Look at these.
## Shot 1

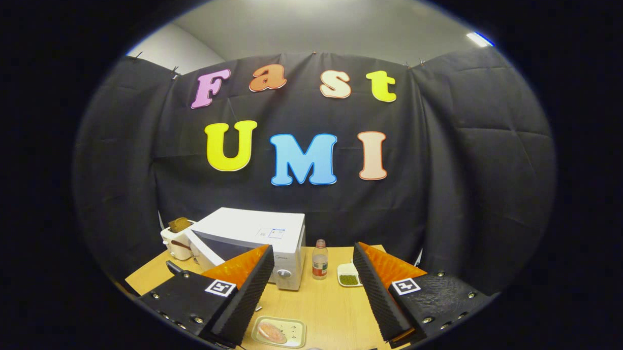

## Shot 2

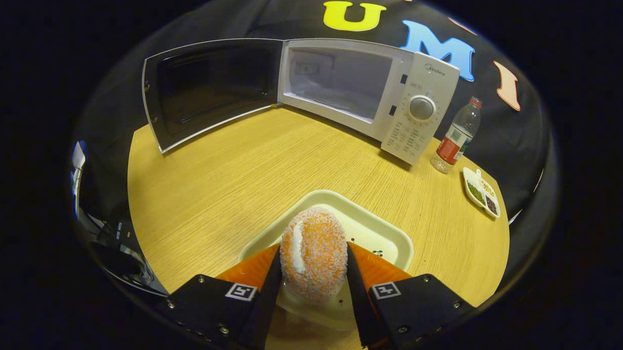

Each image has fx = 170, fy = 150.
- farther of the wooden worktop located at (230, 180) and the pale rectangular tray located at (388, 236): the wooden worktop
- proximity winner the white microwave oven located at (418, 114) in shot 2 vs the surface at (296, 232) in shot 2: the surface at (296, 232) in shot 2
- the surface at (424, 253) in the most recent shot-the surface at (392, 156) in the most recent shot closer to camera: the surface at (424, 253) in the most recent shot
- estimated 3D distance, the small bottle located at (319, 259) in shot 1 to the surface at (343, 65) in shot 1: 1205 mm
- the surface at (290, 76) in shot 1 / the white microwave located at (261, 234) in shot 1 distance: 952 mm
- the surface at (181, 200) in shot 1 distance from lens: 776 mm
